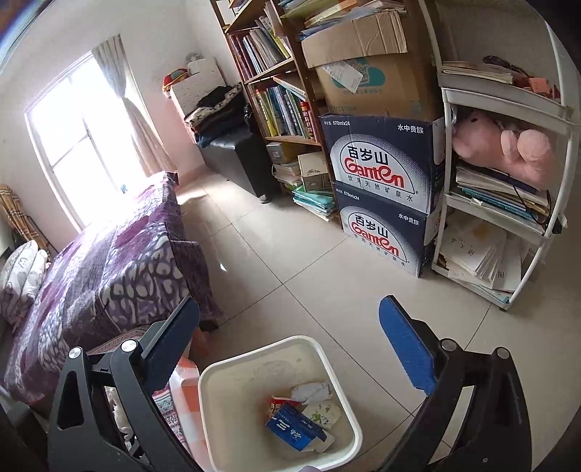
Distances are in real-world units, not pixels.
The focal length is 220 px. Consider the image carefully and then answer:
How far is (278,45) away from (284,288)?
85.4 cm

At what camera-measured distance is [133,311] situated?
1.563 feet

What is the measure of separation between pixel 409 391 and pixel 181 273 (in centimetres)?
65.4

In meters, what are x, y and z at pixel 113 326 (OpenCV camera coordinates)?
(-0.508, 0.255, 0.455)

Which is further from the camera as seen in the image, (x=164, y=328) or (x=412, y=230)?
(x=412, y=230)

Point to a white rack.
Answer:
[508, 203]

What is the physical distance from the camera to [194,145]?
215.7 cm

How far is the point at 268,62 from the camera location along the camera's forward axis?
0.628m

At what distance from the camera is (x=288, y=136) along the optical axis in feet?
3.025

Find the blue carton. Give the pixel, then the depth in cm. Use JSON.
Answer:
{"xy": [294, 427], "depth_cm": 35.0}

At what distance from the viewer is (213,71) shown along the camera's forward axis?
149.4cm

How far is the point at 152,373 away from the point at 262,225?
106.8 centimetres

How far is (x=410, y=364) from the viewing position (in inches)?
2.81

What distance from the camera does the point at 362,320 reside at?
59.1 centimetres

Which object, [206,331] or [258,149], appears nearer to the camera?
[206,331]

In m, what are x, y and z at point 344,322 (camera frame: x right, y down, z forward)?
(0.154, 0.246, 0.605)

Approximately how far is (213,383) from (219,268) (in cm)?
68.2

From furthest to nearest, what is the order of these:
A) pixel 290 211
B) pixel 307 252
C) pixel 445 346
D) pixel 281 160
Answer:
pixel 290 211, pixel 281 160, pixel 307 252, pixel 445 346

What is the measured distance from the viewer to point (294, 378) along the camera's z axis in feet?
1.349

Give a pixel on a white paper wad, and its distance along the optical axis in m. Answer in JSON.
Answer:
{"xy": [312, 392], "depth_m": 0.416}
